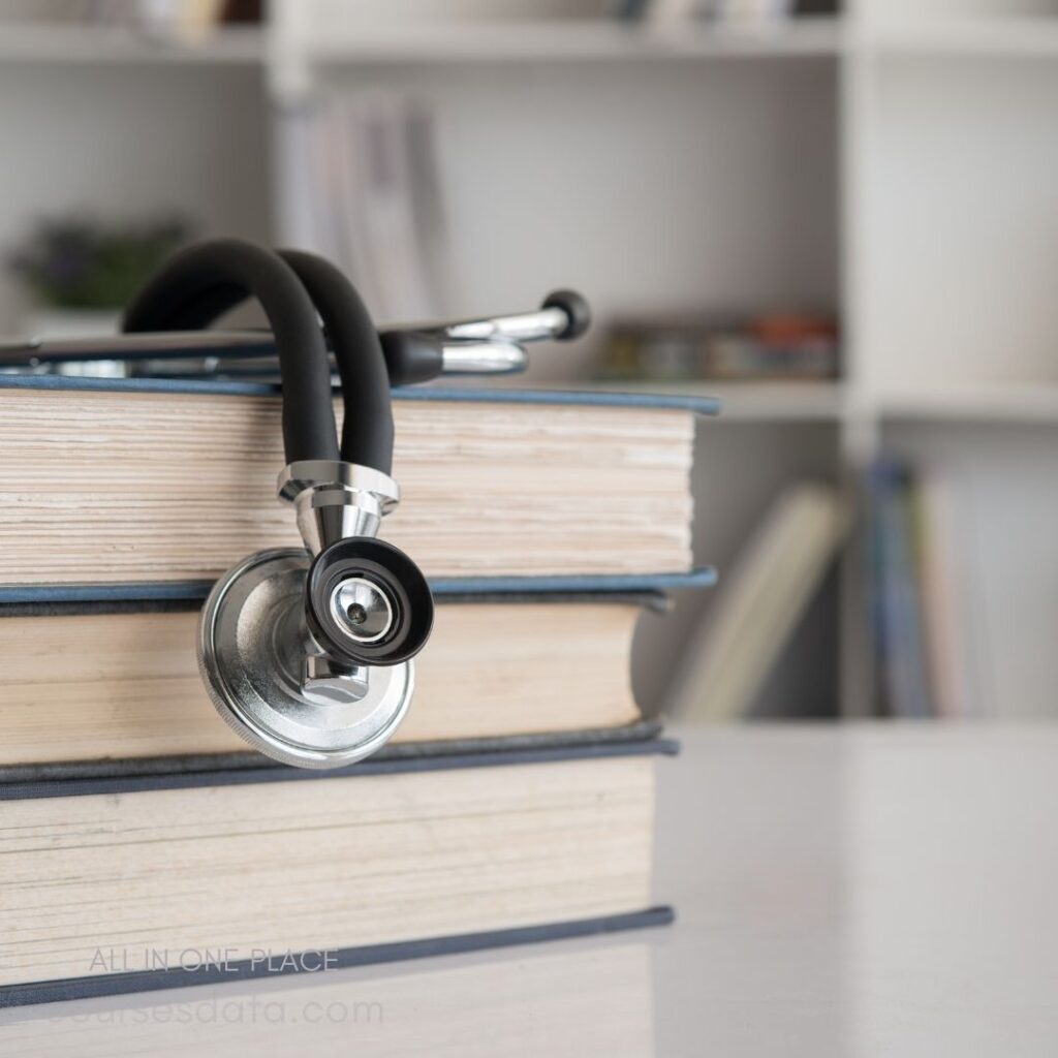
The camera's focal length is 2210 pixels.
1. Is the green plant farther from the camera than the stethoscope chest piece, or is it the other way around?
the green plant
2. Before I go further, how long is the book on shelf at pixel (922, 595) (m)? Round it.
around 0.2 meters
3. 0.11 meters wide hole, the stethoscope chest piece pass or not
(yes/no)
yes
4. The book on shelf at pixel (922, 595) to the green plant at pixel (92, 259), how far (m)? Round it.
around 0.7 meters
